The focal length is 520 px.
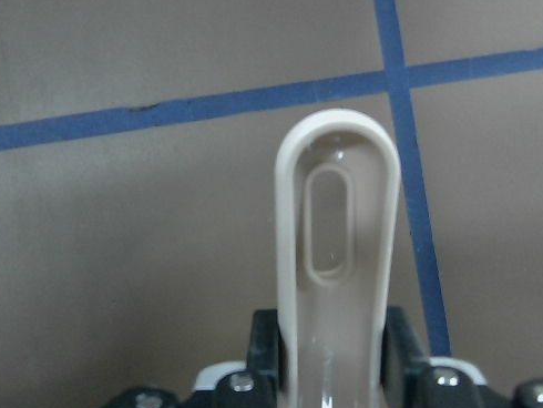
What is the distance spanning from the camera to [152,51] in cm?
22.1

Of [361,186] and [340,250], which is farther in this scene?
[340,250]

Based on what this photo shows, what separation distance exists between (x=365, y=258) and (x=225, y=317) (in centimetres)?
9.2

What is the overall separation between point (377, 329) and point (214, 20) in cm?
14.7

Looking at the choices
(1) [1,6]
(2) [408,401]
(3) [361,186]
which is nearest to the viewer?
(2) [408,401]

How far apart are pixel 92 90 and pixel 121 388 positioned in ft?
0.414

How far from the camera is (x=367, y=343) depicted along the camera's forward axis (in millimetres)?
156

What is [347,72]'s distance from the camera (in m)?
0.227

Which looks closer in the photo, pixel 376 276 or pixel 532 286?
pixel 376 276

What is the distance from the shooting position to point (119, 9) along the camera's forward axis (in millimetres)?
219

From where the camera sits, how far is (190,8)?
0.726 feet

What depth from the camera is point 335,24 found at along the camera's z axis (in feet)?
0.741

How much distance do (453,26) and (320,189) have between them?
95 millimetres

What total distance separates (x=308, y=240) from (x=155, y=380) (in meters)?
0.095

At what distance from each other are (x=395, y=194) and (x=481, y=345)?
12.2 cm

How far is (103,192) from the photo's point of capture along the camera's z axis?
0.722ft

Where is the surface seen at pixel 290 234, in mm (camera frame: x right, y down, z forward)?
(5, 8, 141)

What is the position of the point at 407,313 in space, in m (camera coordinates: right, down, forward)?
(0.061, 0.049, 0.230)

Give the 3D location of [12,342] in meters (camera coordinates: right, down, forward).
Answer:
(-0.107, 0.057, 0.219)

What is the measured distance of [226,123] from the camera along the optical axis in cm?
22.3

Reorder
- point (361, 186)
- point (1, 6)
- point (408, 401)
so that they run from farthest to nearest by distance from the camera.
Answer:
1. point (1, 6)
2. point (361, 186)
3. point (408, 401)

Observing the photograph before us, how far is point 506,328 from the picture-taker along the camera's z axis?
23.4 centimetres

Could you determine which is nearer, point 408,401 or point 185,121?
point 408,401
